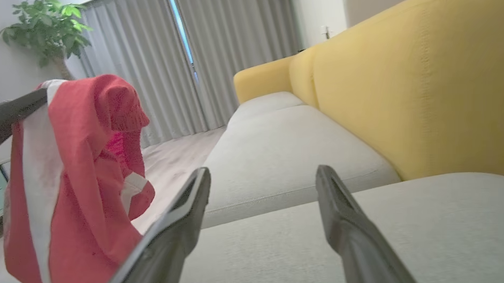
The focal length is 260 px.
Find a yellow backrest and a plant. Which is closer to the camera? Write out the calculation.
Yellow backrest: at (440, 78), depth ≈ 48.6 cm
Plant: at (47, 30), depth ≈ 262.8 cm
Compare the depths: 48.6 < 262.8
Closer: yellow backrest
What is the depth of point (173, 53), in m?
3.475
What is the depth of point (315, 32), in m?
2.518
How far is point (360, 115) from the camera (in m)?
0.830
